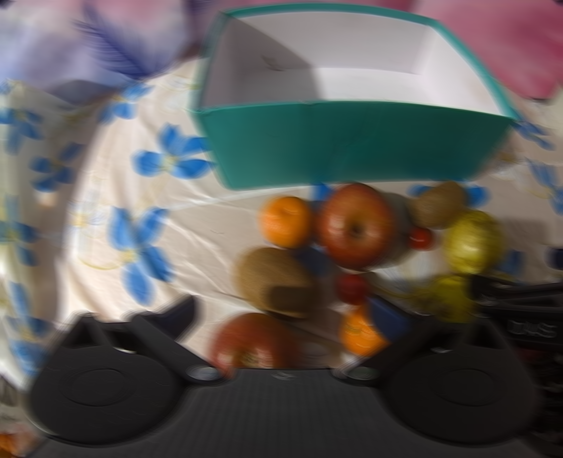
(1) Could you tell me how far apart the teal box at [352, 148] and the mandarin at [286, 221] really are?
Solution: 8.0 centimetres
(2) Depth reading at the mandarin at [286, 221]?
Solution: 20.8 centimetres
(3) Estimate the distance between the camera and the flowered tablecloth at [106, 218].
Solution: 25.8 centimetres
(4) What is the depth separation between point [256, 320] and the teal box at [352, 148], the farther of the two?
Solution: 3.0 centimetres
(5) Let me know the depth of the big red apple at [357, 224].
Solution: 18.6 centimetres
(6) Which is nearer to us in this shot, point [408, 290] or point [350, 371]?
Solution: Point [350, 371]
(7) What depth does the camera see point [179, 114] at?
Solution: 30.6 centimetres
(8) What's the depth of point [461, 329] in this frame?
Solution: 7.4 centimetres
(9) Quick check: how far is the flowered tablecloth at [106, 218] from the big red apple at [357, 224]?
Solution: 26.9 centimetres
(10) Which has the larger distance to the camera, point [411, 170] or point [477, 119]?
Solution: Point [411, 170]
